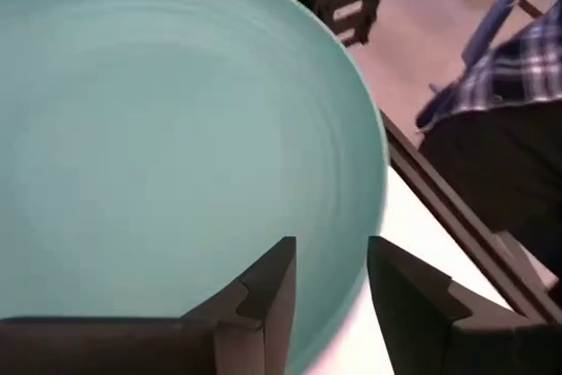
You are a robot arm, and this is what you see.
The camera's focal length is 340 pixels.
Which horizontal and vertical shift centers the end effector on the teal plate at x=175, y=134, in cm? Move the gripper 8cm left and 2cm up.
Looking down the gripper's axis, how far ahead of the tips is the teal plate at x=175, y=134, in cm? About 10cm, forward only.
